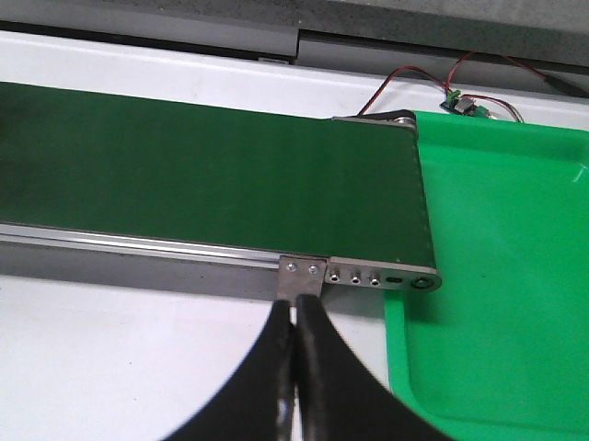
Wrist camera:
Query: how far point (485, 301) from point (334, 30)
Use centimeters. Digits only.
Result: 33.7
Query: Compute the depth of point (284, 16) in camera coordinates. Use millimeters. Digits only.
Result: 516
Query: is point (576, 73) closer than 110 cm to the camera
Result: Yep
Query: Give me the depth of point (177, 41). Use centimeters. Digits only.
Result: 56.7
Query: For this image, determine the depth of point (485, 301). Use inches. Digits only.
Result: 14.6
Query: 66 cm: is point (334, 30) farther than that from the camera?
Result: Nope
